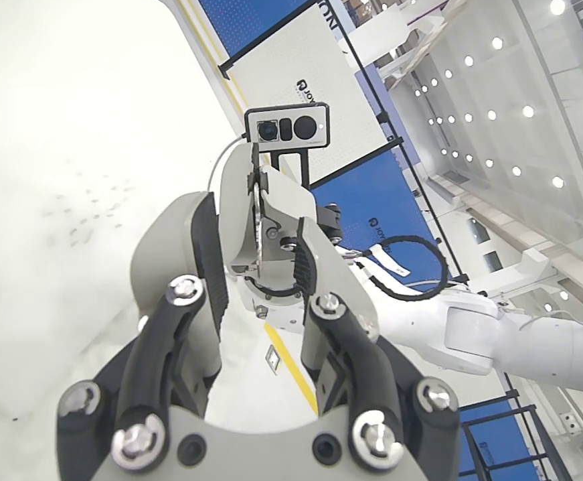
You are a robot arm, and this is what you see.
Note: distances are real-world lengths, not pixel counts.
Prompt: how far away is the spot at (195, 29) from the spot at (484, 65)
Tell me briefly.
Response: approx 4.68 m

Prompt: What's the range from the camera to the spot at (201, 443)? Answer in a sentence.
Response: Its depth is about 0.06 m.

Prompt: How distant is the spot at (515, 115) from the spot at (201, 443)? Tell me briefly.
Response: Around 6.41 m.

